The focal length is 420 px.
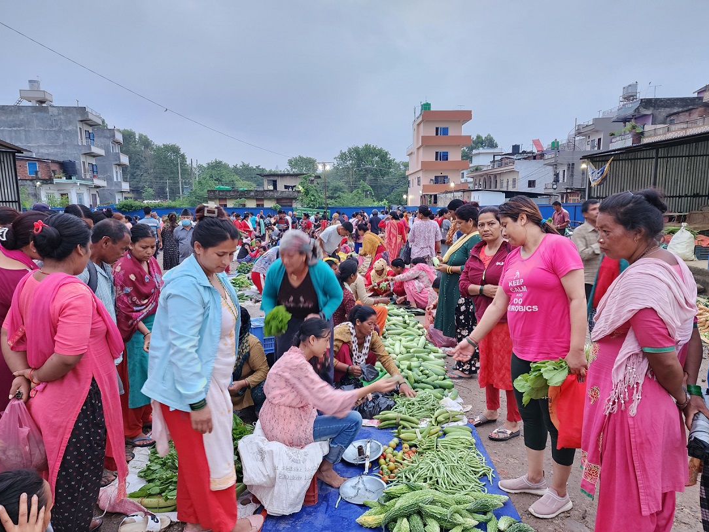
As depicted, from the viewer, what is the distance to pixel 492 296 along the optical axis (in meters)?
4.02

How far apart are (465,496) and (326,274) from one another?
1901 millimetres

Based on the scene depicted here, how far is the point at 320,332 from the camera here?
2.86 m

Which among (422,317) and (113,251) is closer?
(113,251)

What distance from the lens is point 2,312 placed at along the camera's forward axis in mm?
2638

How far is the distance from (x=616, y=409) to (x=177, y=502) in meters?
2.58

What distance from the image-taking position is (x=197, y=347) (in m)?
2.32

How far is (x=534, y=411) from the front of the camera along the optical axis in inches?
113

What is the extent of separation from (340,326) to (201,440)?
2.13 meters

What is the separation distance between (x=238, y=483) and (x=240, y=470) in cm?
10

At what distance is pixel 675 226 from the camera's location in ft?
36.0

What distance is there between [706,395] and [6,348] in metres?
3.71

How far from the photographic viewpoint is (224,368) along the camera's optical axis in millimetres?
2446

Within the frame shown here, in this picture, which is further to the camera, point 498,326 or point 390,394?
point 390,394

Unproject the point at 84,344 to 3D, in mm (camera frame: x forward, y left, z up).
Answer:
(2157, 1386, -402)

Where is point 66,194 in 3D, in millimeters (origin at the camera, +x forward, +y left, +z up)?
(31412, 21506, 5321)

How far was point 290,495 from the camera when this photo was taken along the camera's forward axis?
2753 mm

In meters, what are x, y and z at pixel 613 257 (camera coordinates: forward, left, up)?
(2.14, -1.32, 0.04)

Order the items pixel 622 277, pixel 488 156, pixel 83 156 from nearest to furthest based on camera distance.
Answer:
1. pixel 622 277
2. pixel 83 156
3. pixel 488 156

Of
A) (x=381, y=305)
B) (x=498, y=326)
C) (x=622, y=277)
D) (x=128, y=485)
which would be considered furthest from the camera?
(x=381, y=305)

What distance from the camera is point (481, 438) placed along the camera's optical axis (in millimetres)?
3951

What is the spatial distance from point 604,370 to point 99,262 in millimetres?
3677
